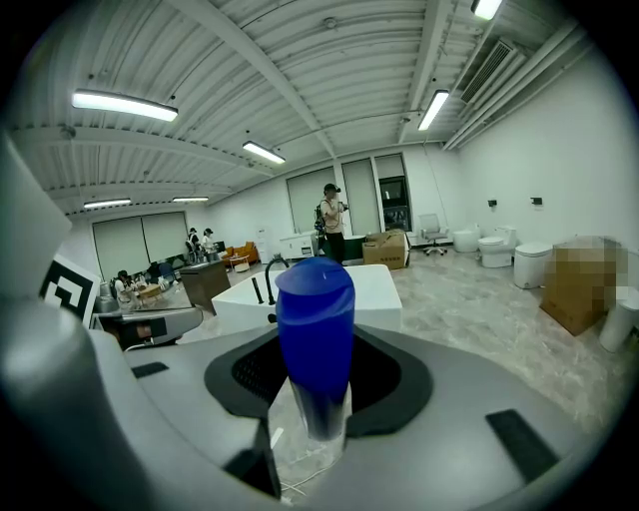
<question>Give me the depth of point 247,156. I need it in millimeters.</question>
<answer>3012 millimeters from the camera.</answer>
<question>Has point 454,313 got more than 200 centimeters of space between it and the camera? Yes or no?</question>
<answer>No</answer>
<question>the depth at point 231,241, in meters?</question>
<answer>The depth is 5.720 meters.</answer>
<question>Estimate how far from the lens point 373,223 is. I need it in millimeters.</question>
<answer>4020 millimeters, roughly.</answer>
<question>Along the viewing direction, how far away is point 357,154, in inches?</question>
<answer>About 143.3 inches.</answer>
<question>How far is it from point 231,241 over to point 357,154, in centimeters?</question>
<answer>Somewhere around 560.2 centimeters.</answer>
